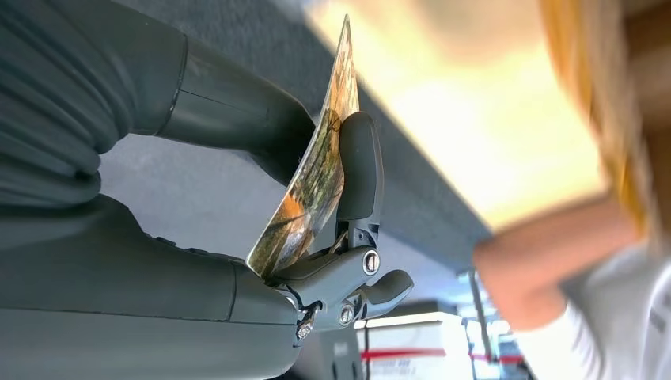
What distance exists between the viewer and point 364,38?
0.661 ft

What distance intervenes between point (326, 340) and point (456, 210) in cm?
153.2

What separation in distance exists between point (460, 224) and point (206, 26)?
2098mm

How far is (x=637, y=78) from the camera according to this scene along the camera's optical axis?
0.313 ft

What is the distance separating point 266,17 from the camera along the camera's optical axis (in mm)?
1014

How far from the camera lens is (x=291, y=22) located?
1.030 m

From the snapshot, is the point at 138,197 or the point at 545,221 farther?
the point at 138,197

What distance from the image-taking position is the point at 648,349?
525 mm

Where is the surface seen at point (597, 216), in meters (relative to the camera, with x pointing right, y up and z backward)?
(0.307, -0.026, -0.393)

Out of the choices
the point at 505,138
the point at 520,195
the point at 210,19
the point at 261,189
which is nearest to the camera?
the point at 505,138

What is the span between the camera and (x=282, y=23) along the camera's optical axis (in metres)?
1.032

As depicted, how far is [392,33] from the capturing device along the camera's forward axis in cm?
19.9

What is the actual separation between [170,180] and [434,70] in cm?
186.5

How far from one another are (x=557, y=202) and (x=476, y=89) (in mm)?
239

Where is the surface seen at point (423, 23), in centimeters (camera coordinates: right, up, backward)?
(5.1, 9.8, -19.4)

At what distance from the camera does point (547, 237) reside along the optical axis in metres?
0.421

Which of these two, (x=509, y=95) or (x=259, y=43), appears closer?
(x=509, y=95)
